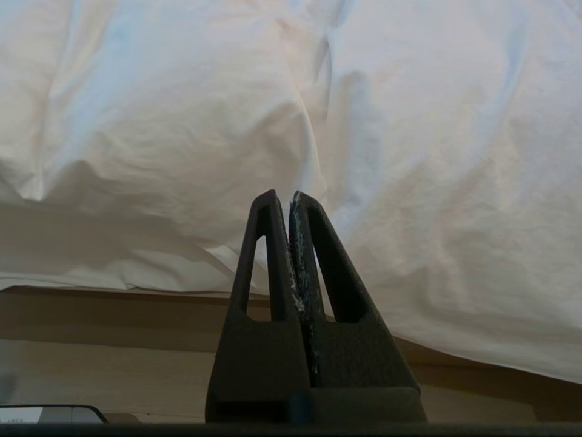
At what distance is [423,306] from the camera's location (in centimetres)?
38.4

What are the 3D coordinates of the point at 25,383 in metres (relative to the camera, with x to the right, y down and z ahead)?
(-0.513, 0.318, 0.705)

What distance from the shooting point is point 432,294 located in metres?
0.38

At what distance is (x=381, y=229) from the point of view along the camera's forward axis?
341mm

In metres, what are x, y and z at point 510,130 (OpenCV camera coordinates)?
(0.188, -0.076, 0.351)

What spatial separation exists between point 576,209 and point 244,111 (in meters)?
0.30

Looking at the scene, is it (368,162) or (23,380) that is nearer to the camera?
(368,162)

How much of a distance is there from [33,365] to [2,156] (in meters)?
0.59

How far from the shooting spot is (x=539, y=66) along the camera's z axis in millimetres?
368

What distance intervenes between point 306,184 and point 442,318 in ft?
0.64

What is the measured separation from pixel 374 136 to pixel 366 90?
41 mm

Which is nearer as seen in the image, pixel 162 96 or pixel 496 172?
pixel 162 96

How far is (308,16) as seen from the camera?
39.9 centimetres

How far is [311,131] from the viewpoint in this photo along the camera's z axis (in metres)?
0.33

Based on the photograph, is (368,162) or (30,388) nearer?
(368,162)

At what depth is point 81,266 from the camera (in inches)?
18.83

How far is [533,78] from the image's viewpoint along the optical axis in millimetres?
363

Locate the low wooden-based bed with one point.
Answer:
(112, 315)
